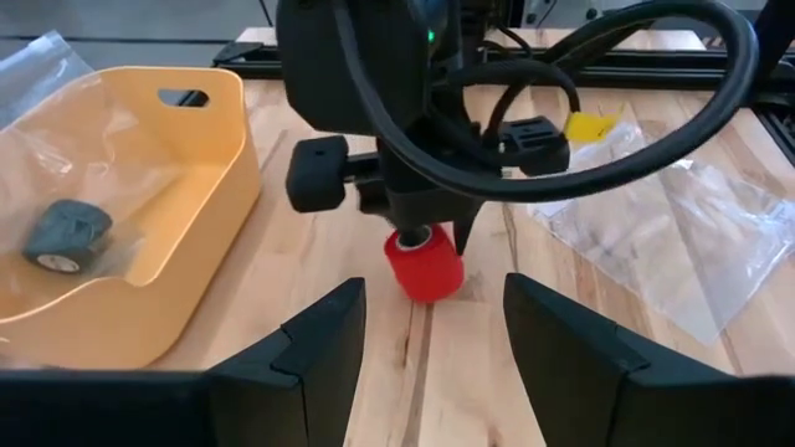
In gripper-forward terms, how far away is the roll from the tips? Around 18.4 cm.
